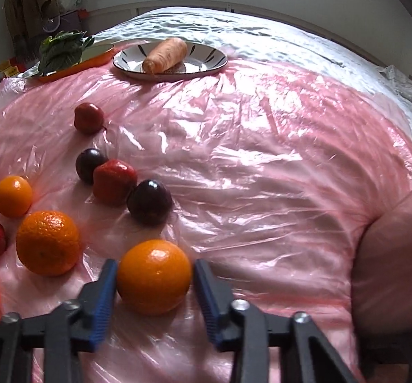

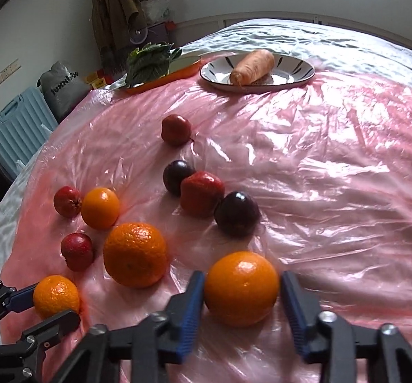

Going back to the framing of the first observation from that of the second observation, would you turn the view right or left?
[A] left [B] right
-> B
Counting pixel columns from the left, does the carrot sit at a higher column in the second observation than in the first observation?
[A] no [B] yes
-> B
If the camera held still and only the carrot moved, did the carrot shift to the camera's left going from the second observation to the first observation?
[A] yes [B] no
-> A
